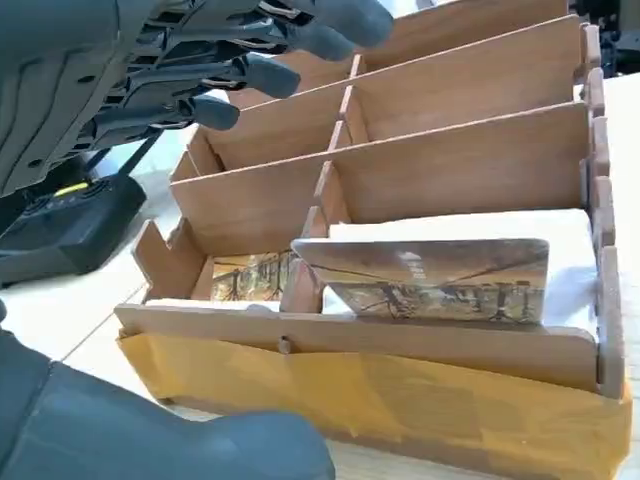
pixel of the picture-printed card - x=432, y=275
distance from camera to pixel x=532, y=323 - 11.9 cm.
